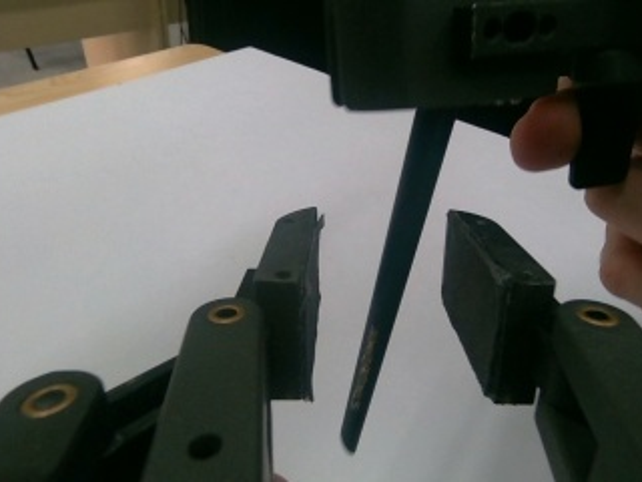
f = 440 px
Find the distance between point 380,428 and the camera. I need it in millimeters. The camera is 199 millimeters from point 380,428.
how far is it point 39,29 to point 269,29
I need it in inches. ~31.2 inches
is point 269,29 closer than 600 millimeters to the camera Nope
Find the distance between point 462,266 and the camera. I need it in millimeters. Somewhere near 96 millimeters.
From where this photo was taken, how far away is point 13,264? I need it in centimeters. 25.1 centimeters or so.
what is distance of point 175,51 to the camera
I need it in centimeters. Approximately 59.0 centimeters.
